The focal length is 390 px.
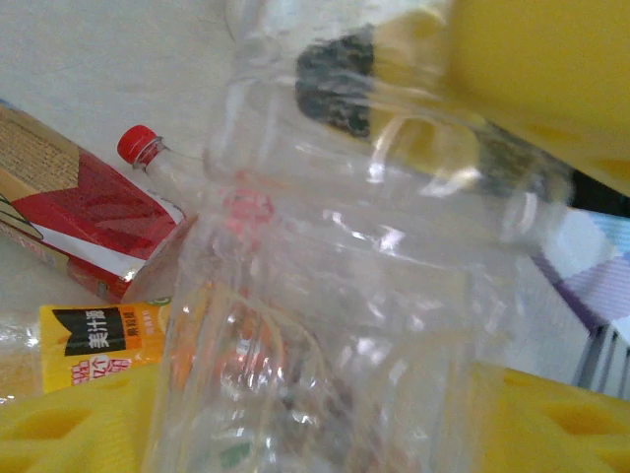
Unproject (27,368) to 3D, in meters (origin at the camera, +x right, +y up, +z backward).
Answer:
(-0.129, -0.060, -0.175)

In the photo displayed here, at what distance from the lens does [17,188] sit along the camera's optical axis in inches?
8.16

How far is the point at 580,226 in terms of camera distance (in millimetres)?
575

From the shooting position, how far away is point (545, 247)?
0.62m

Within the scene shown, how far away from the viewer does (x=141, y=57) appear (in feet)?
1.25

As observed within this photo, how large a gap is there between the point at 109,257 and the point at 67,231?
0.03m

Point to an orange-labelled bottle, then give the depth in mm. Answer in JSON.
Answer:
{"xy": [99, 345], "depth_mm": 191}

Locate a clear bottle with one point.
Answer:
(325,326)

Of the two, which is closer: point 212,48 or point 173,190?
point 173,190

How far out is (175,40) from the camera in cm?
41.6

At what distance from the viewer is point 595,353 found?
53.2cm

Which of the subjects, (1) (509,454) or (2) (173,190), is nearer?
(1) (509,454)

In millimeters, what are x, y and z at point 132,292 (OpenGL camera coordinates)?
(-107, -33, -232)

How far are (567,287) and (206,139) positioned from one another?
59.7cm

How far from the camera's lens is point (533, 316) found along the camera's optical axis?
499 millimetres

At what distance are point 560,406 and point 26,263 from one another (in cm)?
28.7

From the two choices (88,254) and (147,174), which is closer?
(88,254)

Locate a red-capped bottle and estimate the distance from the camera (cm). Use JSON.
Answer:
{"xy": [139, 148], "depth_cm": 28.2}

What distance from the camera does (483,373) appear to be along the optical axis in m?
0.08

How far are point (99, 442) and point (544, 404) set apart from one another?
0.257 ft
